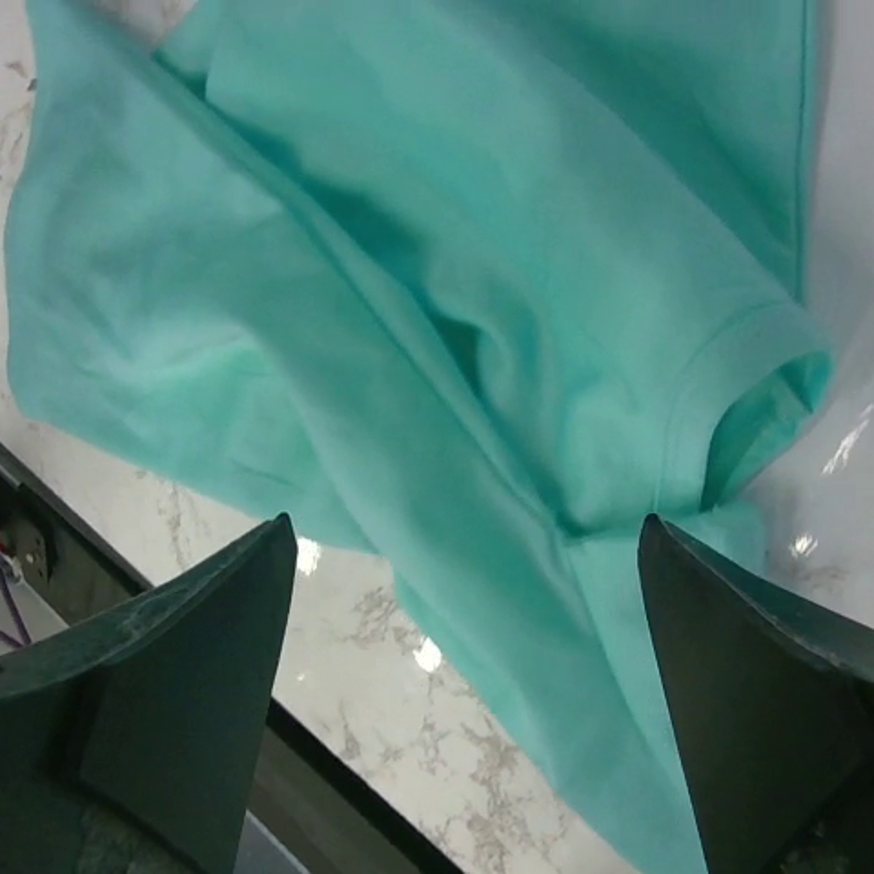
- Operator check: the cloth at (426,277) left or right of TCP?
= left
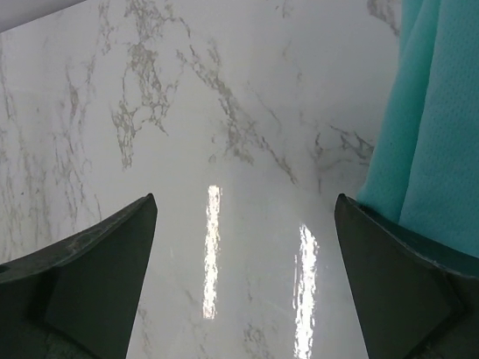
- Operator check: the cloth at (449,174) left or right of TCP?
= right
